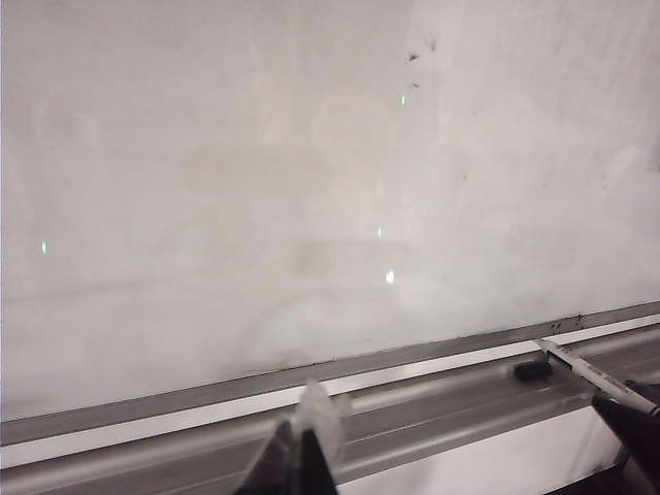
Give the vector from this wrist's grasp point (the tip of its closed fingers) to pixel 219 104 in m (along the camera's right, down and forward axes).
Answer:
(-0.054, -0.114, 0.152)

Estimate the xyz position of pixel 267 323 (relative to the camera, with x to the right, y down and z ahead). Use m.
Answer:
(-0.050, 0.053, 0.329)

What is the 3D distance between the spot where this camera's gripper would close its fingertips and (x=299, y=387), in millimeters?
279

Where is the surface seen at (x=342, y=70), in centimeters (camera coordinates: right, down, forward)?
(0.2, -10.1, 26.6)

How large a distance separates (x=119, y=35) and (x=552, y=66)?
27.4 centimetres

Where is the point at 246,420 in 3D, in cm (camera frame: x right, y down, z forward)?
(-6.9, 12.9, 35.3)

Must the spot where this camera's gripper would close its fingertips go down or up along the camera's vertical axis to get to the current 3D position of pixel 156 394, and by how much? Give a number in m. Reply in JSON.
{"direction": "down", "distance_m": 0.061}

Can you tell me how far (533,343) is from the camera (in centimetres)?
47.1

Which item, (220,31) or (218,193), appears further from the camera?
(218,193)

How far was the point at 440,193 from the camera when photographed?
33.8 cm

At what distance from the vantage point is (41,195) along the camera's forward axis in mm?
233

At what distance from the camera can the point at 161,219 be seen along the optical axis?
0.863 ft

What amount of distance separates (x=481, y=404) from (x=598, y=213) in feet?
0.67

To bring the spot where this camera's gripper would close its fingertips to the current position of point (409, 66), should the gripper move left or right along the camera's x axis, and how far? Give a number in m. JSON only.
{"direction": "right", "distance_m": 0.052}

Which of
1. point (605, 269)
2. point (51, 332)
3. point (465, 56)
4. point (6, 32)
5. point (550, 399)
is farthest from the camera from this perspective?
point (605, 269)

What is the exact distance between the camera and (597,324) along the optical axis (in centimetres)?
51.0

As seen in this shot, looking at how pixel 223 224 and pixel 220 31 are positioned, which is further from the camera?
pixel 223 224

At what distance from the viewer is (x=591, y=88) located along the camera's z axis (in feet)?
1.15

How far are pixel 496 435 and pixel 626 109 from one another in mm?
284

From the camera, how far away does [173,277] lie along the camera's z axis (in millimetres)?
283

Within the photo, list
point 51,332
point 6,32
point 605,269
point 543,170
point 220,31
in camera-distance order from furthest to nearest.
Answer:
1. point 605,269
2. point 543,170
3. point 51,332
4. point 220,31
5. point 6,32

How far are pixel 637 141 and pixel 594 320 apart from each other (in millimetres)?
200

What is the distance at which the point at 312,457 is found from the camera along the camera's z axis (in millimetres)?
84

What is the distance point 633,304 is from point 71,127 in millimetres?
572

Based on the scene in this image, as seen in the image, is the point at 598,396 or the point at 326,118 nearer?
the point at 326,118

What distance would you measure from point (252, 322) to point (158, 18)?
191mm

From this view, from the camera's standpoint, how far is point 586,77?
0.34 m
